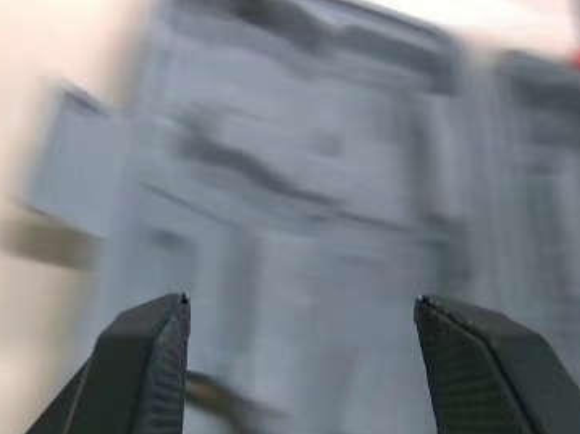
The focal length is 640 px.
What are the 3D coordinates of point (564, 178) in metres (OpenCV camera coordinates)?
(0.100, -0.014, 0.239)

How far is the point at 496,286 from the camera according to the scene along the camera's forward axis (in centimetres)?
20.2

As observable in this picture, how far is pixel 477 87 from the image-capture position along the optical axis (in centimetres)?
24.7

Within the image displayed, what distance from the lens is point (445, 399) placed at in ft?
0.281

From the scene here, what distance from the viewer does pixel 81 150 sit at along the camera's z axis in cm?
17.5

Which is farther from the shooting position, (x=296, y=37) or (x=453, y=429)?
(x=296, y=37)

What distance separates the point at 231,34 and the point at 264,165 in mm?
56

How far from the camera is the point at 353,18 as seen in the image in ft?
0.808

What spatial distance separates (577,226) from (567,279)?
0.024m

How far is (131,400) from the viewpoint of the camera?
6.5 cm

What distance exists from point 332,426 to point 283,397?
0.015m

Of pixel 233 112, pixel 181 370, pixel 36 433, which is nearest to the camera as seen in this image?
pixel 36 433

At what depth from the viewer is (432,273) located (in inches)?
7.83

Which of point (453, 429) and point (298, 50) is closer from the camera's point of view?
point (453, 429)

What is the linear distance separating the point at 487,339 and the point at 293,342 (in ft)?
0.332

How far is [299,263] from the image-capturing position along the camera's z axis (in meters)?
0.185

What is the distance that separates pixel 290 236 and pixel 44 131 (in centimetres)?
7.6

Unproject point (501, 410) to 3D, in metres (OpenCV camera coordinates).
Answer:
(0.023, 0.021, 0.069)

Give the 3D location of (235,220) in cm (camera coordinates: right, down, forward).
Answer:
(-1.6, 0.1, 18.5)

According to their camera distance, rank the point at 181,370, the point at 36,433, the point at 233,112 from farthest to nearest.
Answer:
the point at 233,112
the point at 181,370
the point at 36,433

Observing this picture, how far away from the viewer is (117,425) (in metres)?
0.062

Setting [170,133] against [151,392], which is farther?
[170,133]
